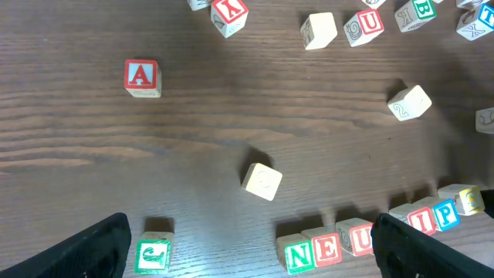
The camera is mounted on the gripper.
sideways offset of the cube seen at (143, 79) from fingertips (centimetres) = left: 10
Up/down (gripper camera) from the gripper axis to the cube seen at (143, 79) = up
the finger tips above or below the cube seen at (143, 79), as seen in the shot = below
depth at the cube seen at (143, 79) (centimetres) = 24
